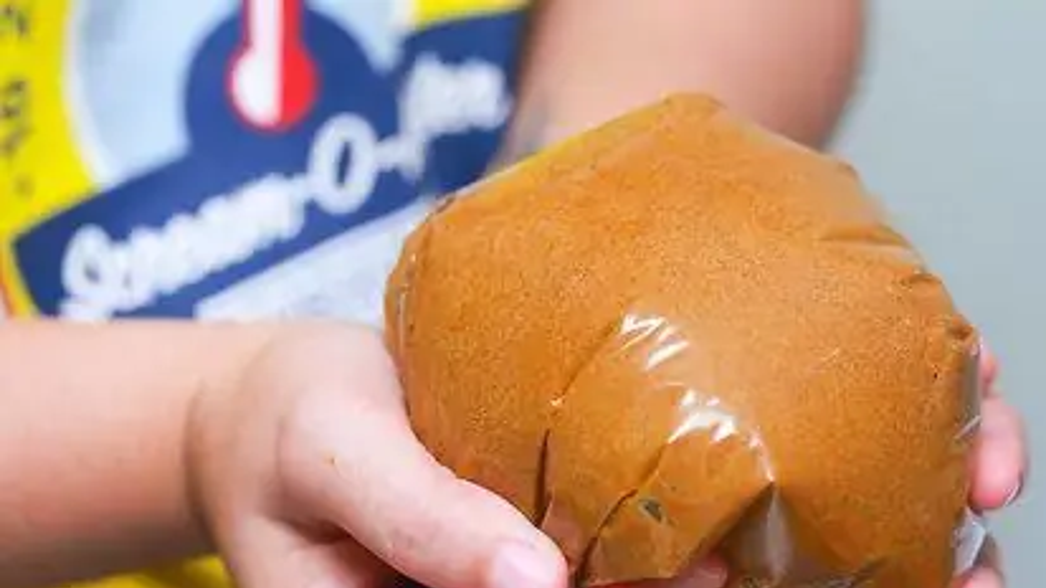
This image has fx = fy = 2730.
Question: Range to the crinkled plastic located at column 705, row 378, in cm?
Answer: Depth: 53.4 cm.

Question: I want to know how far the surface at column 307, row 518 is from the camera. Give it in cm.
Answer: The surface at column 307, row 518 sits about 58.8 cm away.

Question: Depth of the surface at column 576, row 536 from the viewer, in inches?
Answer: 21.6 in or so.

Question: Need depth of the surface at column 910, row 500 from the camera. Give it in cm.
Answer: The camera is 55.1 cm from the surface at column 910, row 500.

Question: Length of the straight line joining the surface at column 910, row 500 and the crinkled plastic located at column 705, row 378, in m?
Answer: Around 0.051 m, point to point.

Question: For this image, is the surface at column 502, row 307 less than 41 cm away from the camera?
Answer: No

